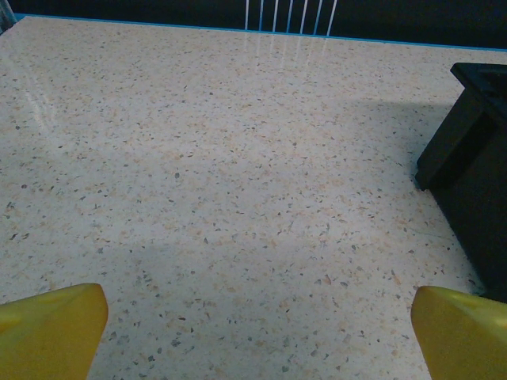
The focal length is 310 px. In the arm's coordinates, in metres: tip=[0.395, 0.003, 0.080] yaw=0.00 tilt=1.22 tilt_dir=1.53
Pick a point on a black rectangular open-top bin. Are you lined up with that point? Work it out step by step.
Black rectangular open-top bin: pixel (462, 164)
Going straight down, the gripper lands at: (244, 361)
Offset right in the image ≈ 0.131 m
Offset up in the image ≈ 0.105 m
Image right, in the arm's axes = (cos(yaw), sin(yaw)) = (cos(0.00), sin(0.00)) = (1.000, 0.000)
Image up, in the arm's axes = (-sin(yaw), cos(yaw)) = (0.000, 1.000)
Move = offset right × image right + offset up × image up = 0.131 × (1.000, 0.000) + 0.105 × (0.000, 1.000) = (0.131, 0.105) m
Target = tip + move = (0.395, 0.003) + (0.131, 0.105) = (0.526, 0.108) m
Length of the move = √(0.131² + 0.105²) = 0.168 m
Lined up (within 0.02 m)? 0.168 ≥ 0.02, so no
